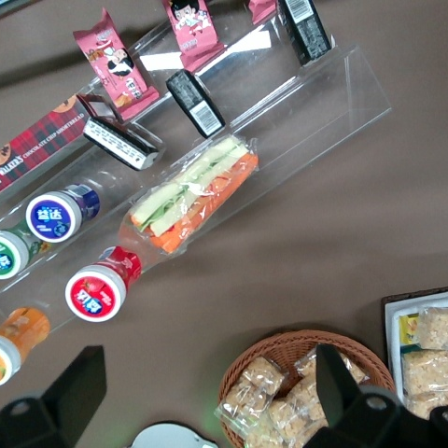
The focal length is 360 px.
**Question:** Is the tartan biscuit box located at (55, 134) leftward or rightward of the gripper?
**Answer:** left

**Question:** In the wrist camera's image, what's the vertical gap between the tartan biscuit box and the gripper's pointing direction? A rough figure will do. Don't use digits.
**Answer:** five inches up

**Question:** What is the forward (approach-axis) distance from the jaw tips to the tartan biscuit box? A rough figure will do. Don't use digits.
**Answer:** eleven inches

